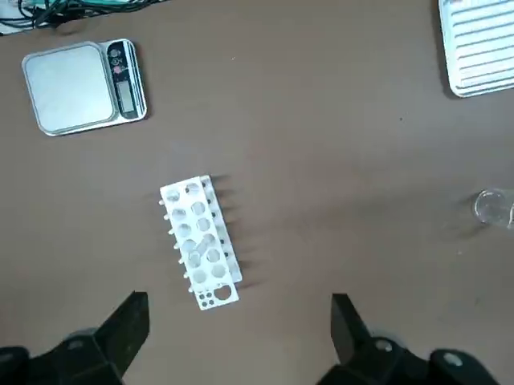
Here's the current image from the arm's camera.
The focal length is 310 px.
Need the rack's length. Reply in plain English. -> Best guess, 8.9 inches.
